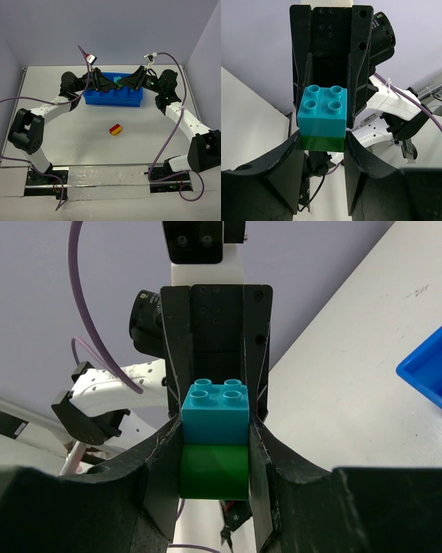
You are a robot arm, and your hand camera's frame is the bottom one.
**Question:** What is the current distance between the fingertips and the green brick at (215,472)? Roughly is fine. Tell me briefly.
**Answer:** About 0.04 m from the green brick at (215,472).

